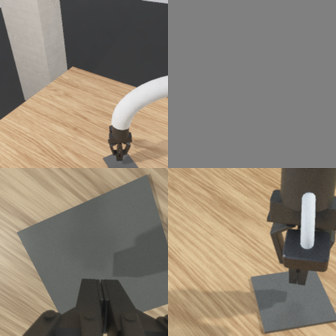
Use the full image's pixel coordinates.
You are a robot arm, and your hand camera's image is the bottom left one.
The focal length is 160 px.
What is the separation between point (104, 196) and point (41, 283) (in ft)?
0.299

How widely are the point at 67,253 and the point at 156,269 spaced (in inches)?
2.88

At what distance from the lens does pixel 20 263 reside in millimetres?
139

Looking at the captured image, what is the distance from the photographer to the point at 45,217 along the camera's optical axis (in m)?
0.128

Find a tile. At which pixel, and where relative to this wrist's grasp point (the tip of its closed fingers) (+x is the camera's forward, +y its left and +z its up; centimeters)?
(106, 248), offset (2.5, -0.8, 2.9)

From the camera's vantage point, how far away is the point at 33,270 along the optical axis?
0.460 feet

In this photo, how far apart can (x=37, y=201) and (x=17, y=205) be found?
1.6cm

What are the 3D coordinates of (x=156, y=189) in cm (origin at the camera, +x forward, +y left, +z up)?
(12.2, -5.4, 4.7)

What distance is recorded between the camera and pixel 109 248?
0.422 ft

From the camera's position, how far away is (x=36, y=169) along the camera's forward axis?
4.69 inches

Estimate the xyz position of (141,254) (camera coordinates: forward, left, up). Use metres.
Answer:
(0.129, -0.046, -0.002)

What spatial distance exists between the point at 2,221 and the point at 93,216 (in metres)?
0.073

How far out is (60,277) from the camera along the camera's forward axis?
136 mm

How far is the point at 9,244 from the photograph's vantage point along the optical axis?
13.4 centimetres

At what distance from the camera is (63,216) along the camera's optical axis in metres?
0.122
